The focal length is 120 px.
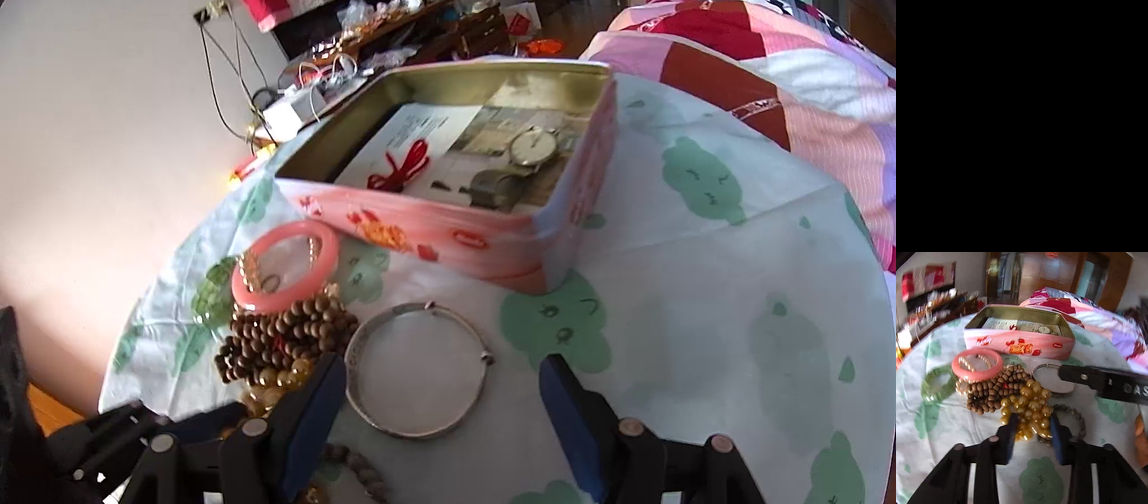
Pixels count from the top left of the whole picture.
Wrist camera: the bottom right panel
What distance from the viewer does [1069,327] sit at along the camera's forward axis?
0.21 meters

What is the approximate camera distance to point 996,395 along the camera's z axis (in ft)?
0.43

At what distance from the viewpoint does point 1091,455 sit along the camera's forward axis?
0.181 ft

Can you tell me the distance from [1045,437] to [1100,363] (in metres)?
0.21

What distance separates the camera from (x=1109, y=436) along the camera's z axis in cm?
11.4

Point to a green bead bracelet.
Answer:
(938, 385)

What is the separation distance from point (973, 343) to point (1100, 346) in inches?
11.77

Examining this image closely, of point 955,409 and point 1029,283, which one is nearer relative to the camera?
point 955,409

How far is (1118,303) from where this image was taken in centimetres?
184.3

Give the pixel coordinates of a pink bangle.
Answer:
(977, 364)

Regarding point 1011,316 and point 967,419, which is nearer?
point 967,419

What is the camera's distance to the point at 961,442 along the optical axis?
0.343 ft

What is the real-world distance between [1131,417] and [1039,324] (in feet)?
1.01

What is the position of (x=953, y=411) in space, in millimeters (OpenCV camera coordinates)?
(-88, 40, 129)

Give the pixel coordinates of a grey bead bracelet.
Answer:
[1080, 419]

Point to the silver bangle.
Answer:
(1047,368)

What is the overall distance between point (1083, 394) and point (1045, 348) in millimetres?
99

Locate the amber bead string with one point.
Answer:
(1031, 407)

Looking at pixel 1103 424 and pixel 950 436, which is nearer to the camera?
pixel 950 436

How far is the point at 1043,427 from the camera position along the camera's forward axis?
0.10 metres

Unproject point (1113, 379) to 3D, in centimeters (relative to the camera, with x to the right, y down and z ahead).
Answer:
(6.4, 0.0, 6.6)

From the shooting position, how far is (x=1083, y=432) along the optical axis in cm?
12.1
